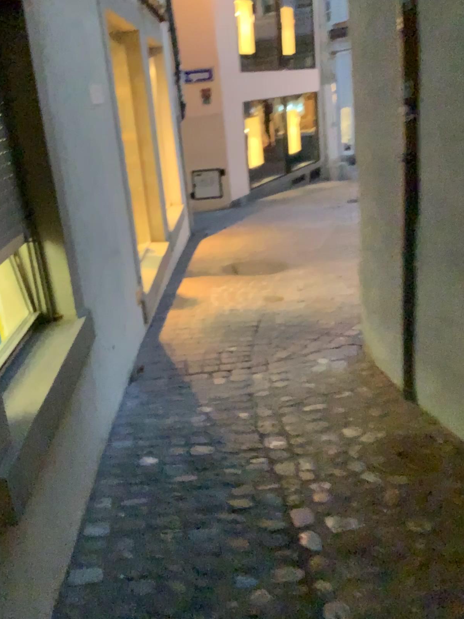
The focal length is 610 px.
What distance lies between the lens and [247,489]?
2.37 m

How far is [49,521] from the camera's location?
71.2 inches

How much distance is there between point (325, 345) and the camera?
378cm

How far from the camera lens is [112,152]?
144 inches

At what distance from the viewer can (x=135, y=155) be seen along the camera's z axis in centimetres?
477

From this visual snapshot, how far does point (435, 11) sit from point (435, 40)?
10 cm

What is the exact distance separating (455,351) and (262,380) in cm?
121

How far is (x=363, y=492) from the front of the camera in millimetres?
2280

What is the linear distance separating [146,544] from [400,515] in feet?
2.81

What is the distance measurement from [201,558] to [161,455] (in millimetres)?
719

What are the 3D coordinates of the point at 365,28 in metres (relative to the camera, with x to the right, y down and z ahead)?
(0.60, -1.26, 2.72)

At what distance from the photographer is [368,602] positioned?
177 cm

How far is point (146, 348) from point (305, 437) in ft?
5.31

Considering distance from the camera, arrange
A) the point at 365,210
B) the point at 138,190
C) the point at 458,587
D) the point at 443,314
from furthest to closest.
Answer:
1. the point at 138,190
2. the point at 365,210
3. the point at 443,314
4. the point at 458,587

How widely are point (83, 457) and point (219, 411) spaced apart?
2.94 ft

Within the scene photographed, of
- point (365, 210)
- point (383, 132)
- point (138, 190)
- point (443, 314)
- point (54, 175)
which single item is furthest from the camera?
point (138, 190)

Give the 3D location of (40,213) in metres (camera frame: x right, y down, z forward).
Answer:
(-0.71, -0.36, 2.25)

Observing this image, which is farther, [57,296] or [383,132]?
[383,132]

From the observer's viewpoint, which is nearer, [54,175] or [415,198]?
[54,175]

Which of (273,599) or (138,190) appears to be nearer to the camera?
(273,599)

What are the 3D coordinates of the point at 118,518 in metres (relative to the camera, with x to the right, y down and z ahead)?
(-0.41, 0.75, 2.22)

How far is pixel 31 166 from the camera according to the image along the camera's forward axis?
2.20 meters

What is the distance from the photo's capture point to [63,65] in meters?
2.57
